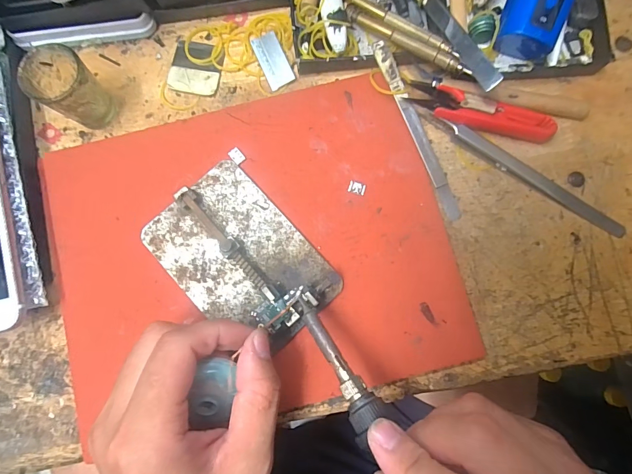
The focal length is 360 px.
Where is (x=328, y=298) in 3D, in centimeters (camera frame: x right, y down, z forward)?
(0.8, 3.9, 23.3)

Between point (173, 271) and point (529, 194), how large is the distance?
24.3cm

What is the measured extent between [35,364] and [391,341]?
0.759 ft

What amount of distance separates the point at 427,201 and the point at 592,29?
16.6 cm

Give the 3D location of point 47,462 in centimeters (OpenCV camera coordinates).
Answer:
(-16.9, 14.2, 22.9)

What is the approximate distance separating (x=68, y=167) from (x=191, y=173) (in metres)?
0.084

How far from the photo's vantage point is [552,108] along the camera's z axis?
24.5 centimetres

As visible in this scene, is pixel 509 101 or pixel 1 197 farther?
pixel 509 101

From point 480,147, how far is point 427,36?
8.1 centimetres

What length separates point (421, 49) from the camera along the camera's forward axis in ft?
0.778

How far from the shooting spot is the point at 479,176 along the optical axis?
0.819 ft

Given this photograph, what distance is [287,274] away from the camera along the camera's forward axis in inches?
9.22

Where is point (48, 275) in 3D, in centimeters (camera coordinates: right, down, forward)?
(-17.4, 2.5, 23.7)

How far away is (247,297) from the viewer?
233 millimetres

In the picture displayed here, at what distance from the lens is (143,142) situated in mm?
253

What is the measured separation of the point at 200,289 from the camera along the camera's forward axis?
0.768 feet

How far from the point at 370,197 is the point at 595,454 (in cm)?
67.7

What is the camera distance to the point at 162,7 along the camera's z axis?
25.0 centimetres

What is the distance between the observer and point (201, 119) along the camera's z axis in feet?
0.834
